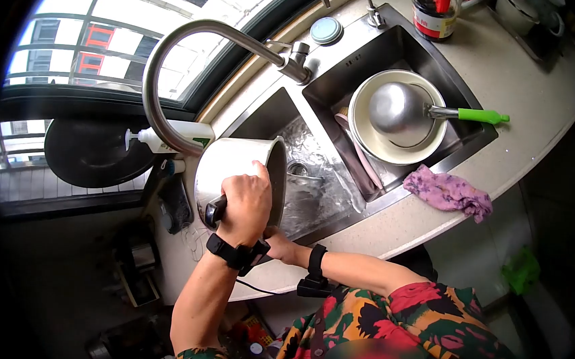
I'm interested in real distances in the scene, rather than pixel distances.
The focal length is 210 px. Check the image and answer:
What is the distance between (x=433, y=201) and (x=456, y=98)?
0.841 feet

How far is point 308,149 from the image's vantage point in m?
0.678

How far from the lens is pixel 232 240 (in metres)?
0.255

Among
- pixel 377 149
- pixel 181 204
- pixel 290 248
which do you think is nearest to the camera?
pixel 290 248

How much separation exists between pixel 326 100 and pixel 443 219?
47.5cm

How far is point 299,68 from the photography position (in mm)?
419

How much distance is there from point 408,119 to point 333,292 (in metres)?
0.347

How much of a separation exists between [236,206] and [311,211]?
17.09 inches

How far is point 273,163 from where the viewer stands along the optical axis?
60.7cm

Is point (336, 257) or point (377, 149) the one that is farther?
point (377, 149)

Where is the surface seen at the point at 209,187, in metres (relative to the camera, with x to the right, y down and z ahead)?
(-0.152, 0.016, 0.382)

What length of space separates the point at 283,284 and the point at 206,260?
359 millimetres

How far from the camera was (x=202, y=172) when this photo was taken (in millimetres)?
399

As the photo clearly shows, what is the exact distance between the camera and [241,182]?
29.4cm

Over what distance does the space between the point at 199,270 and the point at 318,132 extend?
14.60 inches

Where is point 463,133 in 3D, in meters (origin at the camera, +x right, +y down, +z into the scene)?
(0.455, -0.119, 0.387)

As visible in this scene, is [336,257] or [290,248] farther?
[290,248]

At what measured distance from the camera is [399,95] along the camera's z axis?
1.074 feet

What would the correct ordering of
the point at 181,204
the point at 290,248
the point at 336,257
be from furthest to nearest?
the point at 181,204 > the point at 290,248 > the point at 336,257

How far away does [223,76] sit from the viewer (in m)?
0.534

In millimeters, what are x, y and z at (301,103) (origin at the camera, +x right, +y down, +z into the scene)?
(31, -184, 477)

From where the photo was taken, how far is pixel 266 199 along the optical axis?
305mm
